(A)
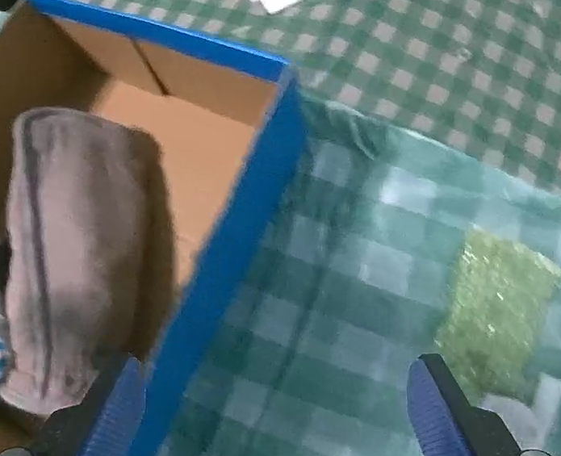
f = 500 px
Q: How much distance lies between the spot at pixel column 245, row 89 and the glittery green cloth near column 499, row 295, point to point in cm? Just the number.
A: 21.5
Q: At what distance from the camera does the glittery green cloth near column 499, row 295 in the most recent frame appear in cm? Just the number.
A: 30.8
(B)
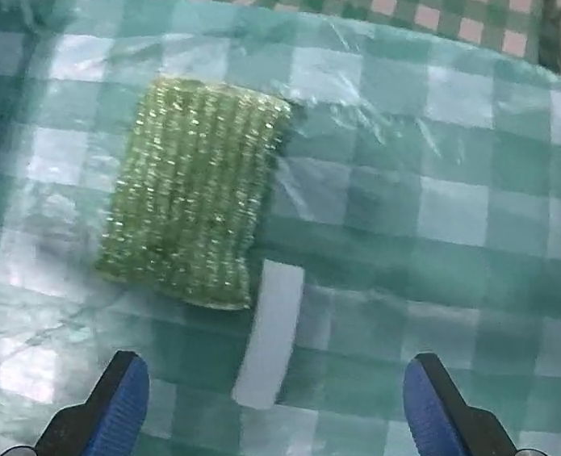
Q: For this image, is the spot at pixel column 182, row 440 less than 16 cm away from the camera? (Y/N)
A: N
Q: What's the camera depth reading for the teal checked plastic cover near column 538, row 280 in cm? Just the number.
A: 22.0
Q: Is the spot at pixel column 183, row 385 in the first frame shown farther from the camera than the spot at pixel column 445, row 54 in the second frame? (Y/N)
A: Y
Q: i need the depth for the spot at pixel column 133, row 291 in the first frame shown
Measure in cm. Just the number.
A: 31.6
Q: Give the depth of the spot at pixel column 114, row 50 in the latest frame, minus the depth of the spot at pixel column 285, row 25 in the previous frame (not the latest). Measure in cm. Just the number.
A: -53.2
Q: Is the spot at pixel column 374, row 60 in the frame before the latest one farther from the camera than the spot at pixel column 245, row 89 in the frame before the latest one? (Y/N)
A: Y
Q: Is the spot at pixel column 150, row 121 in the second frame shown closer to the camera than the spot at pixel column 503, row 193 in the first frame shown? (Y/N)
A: Y
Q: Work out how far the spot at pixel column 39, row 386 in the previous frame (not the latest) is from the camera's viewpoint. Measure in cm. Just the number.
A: 26.3
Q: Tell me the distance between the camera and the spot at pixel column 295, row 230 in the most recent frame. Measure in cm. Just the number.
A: 23.4
